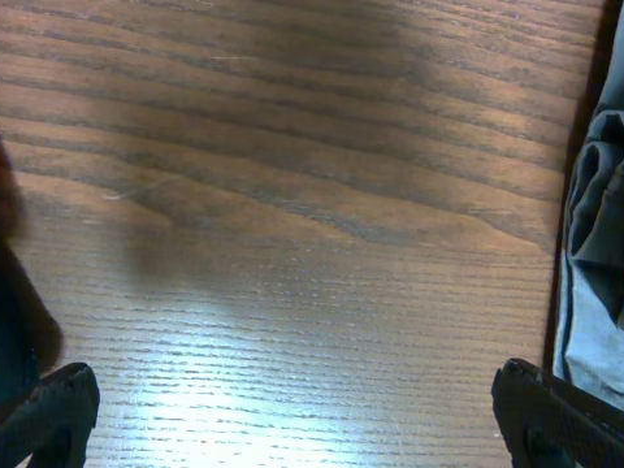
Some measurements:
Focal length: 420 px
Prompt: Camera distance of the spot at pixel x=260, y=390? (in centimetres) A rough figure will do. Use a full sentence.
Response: From the lens, the spot at pixel x=260, y=390 is about 17cm away.

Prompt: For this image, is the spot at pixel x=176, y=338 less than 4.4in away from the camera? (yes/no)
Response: no

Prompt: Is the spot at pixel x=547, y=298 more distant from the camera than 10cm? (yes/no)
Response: yes

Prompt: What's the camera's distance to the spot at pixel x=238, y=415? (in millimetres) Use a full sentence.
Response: Seen from the camera, the spot at pixel x=238, y=415 lies at a depth of 174mm.

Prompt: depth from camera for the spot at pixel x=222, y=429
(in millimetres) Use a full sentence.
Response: From the viewpoint of this photo, the spot at pixel x=222, y=429 is 173mm away.

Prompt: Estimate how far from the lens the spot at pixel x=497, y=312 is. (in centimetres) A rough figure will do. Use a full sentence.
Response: From the lens, the spot at pixel x=497, y=312 is about 19cm away.

